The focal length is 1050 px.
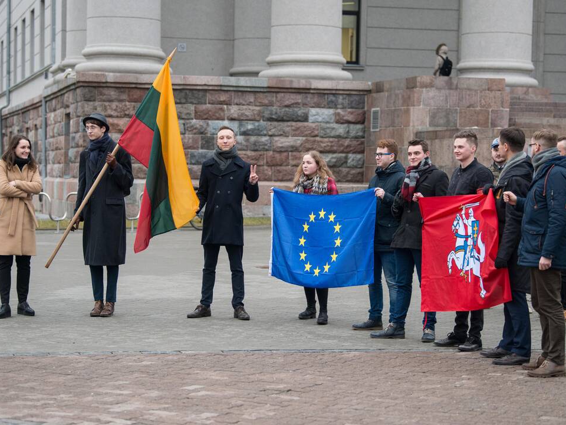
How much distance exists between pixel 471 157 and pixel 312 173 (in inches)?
81.6

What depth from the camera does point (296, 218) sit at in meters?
10.7

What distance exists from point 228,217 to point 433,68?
22.2m

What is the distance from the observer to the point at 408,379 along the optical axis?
7.70m

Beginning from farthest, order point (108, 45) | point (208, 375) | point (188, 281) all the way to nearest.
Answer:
point (108, 45), point (188, 281), point (208, 375)

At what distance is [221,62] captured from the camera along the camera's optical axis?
30.5m

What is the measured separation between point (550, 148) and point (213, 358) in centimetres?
310

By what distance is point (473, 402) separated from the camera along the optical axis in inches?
274

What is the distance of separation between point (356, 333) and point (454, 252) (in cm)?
133

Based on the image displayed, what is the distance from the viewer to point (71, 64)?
28526 mm

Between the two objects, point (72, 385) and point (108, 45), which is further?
point (108, 45)

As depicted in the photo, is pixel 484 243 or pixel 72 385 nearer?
pixel 72 385

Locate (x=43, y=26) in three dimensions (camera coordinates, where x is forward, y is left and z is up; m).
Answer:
(36.32, 8.29, 6.41)

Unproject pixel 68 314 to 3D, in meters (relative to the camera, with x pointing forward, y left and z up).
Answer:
(10.73, 2.19, -1.04)

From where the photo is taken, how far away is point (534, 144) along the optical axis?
26.8 feet

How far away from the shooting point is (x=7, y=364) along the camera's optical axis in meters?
8.01

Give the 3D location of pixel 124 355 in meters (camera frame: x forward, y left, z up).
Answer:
(8.46, 1.28, -1.15)

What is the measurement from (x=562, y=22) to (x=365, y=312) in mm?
23955

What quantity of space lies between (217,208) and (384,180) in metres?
1.78

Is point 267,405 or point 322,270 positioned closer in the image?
point 267,405

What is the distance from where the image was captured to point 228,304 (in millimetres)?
11683

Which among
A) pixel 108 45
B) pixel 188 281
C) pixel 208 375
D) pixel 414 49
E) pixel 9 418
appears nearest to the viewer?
pixel 9 418

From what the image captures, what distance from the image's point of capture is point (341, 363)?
8.28 m
